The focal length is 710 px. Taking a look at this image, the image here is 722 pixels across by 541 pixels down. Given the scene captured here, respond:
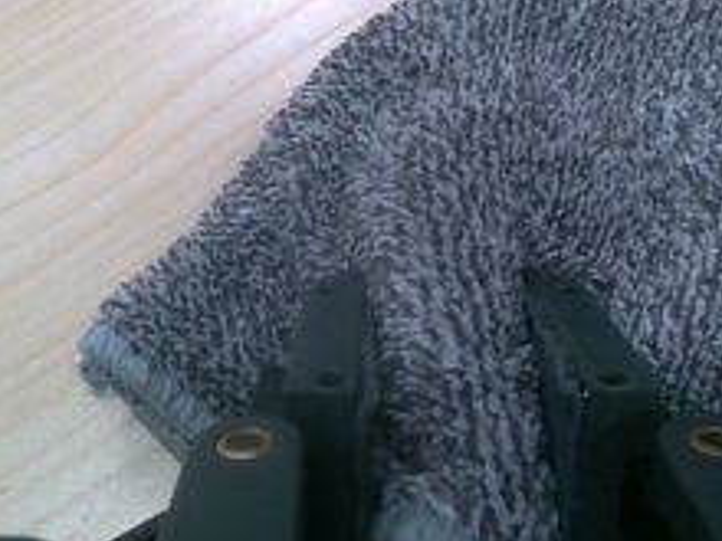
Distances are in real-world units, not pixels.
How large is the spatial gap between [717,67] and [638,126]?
0.015 meters

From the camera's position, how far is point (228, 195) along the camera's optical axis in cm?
11.8

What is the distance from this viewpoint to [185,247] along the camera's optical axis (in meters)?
0.111

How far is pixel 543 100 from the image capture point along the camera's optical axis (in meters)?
0.101

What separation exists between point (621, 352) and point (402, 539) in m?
0.031

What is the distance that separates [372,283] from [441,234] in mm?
11

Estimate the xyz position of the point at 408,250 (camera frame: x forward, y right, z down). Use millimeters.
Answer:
(90, 6, -2)

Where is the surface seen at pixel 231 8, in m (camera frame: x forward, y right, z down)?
(0.170, -0.031, -0.062)

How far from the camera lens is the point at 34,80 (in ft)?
0.556

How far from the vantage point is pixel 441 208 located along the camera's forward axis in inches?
3.65

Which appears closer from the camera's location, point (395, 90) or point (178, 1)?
point (395, 90)

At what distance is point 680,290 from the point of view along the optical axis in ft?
0.291

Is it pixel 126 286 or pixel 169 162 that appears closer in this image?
pixel 126 286

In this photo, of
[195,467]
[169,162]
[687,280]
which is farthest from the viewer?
[169,162]

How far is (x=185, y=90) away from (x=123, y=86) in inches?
0.61

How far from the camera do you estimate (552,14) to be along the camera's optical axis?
109 millimetres

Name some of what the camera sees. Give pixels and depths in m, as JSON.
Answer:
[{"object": "cloth", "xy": [648, 172], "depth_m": 0.095}]

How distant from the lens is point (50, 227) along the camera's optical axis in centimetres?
15.1
